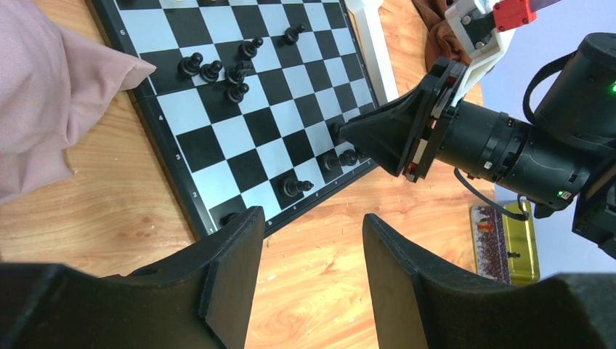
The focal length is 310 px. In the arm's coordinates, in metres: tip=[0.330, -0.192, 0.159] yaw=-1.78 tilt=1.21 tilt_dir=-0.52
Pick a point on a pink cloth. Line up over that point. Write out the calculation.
Pink cloth: at (65, 74)
Going straight down, the gripper lands at: (206, 227)
Offset right in the picture ≈ -0.105 m
Offset up in the picture ≈ 0.079 m
Picture right, in the arm's axes = (cos(yaw), sin(yaw)) = (cos(-1.78), sin(-1.78)) = (-0.208, -0.978)
Picture up, in the arm's axes = (-sin(yaw), cos(yaw)) = (0.978, -0.208)
Move = offset right × picture right + offset up × picture up = -0.105 × (-0.208, -0.978) + 0.079 × (0.978, -0.208) = (0.099, 0.086) m
Goal = tip + move = (0.330, -0.192) + (0.099, 0.086) = (0.429, -0.106) m
Length of the move = √(0.099² + 0.086²) = 0.131 m
Already lined up (within 0.02 m)? 0.131 ≥ 0.02, so no
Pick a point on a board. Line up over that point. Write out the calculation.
Board: at (232, 147)
Going straight down, the gripper lands at: (206, 227)
Offset right in the picture ≈ 0.014 m
Offset up in the picture ≈ 0.069 m
Picture right, in the arm's axes = (cos(yaw), sin(yaw)) = (cos(-1.78), sin(-1.78)) = (-0.208, -0.978)
Picture up, in the arm's axes = (-sin(yaw), cos(yaw)) = (0.978, -0.208)
Move = offset right × picture right + offset up × picture up = 0.014 × (-0.208, -0.978) + 0.069 × (0.978, -0.208) = (0.065, -0.028) m
Goal = tip + move = (0.330, -0.192) + (0.065, -0.028) = (0.395, -0.220) m
Length of the move = √(0.065² + (-0.028)²) = 0.071 m
Already lined up (within 0.02 m)? 0.071 ≥ 0.02, so no
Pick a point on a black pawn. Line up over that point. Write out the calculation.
Black pawn: at (189, 65)
Going straight down, the gripper lands at: (206, 227)
Offset right in the picture ≈ -0.033 m
Offset up in the picture ≈ 0.124 m
Picture right, in the arm's axes = (cos(yaw), sin(yaw)) = (cos(-1.78), sin(-1.78)) = (-0.208, -0.978)
Picture up, in the arm's axes = (-sin(yaw), cos(yaw)) = (0.978, -0.208)
Move = offset right × picture right + offset up × picture up = -0.033 × (-0.208, -0.978) + 0.124 × (0.978, -0.208) = (0.128, 0.006) m
Goal = tip + move = (0.330, -0.192) + (0.128, 0.006) = (0.458, -0.186) m
Length of the move = √(0.128² + 0.006²) = 0.128 m
Already lined up (within 0.02 m)? 0.128 ≥ 0.02, so no
